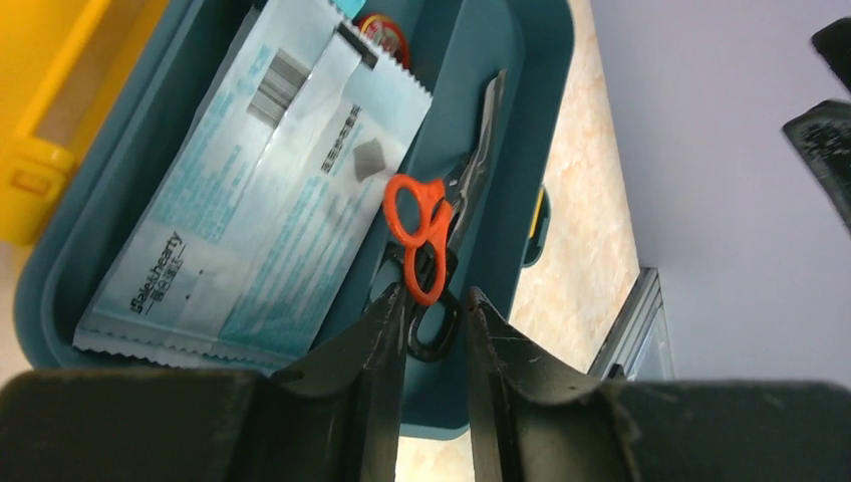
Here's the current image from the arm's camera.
the tray at (474, 37) left-right relation to gripper: right
the small orange scissors left or right of hand: right
the tray at (474, 37) depth (from camera) (inches): 8.1
